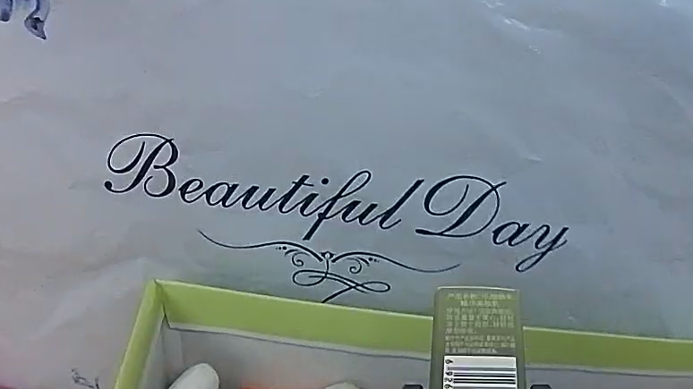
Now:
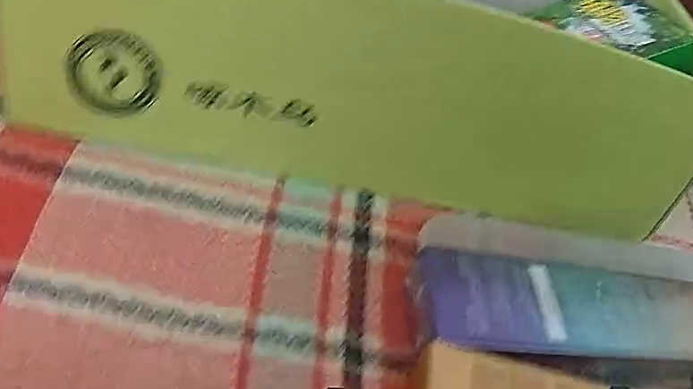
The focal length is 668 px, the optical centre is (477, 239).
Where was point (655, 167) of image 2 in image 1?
out of view
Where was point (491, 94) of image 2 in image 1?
out of view
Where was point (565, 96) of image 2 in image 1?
out of view
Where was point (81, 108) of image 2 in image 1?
out of view
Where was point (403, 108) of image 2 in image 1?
out of view
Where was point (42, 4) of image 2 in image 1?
out of view
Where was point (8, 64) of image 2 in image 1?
out of view
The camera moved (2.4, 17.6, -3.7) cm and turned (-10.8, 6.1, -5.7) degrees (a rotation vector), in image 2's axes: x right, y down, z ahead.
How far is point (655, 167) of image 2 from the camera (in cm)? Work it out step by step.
In image 1: out of view, so can't triangulate
Depth by eye: about 25.8 cm
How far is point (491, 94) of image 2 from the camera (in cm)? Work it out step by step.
In image 1: out of view, so can't triangulate
Depth by eye: about 22.3 cm
